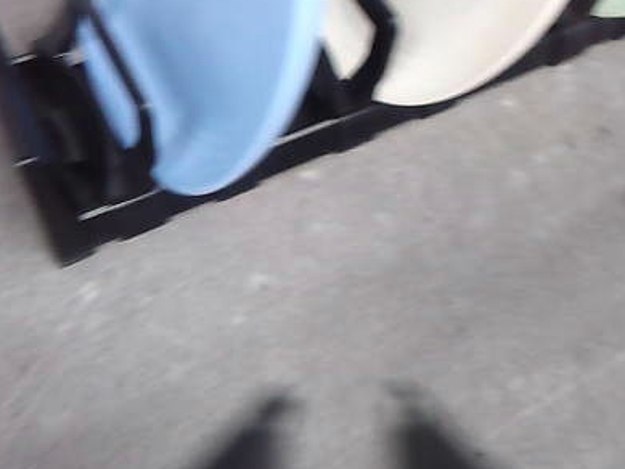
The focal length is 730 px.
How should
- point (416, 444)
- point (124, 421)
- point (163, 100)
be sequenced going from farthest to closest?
point (163, 100)
point (124, 421)
point (416, 444)

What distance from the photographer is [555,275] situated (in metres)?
0.364

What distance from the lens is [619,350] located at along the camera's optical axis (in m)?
0.346

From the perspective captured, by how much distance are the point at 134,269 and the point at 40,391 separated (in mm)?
68

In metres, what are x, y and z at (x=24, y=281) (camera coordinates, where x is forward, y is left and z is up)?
(0.346, 0.133, -0.022)

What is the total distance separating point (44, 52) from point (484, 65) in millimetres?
219

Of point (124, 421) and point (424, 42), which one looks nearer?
point (124, 421)

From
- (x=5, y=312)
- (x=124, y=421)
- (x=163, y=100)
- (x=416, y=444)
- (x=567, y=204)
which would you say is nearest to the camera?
(x=416, y=444)

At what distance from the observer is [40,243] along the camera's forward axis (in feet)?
1.173

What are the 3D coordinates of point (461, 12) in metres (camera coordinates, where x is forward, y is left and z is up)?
(0.359, -0.074, 0.110)

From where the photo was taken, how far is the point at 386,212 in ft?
1.240

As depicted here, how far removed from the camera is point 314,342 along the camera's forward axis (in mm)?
340

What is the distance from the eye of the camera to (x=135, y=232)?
360 millimetres

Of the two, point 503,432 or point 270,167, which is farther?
point 270,167

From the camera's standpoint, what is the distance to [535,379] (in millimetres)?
336

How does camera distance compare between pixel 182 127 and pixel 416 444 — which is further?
pixel 182 127

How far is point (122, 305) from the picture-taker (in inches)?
13.54

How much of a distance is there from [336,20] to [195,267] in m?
0.153

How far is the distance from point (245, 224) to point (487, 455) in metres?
0.160

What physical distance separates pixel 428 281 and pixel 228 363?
0.104 meters

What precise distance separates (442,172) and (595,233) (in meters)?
0.086

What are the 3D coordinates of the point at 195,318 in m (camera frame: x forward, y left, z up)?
(0.343, 0.055, -0.039)

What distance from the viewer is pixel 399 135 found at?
404 mm
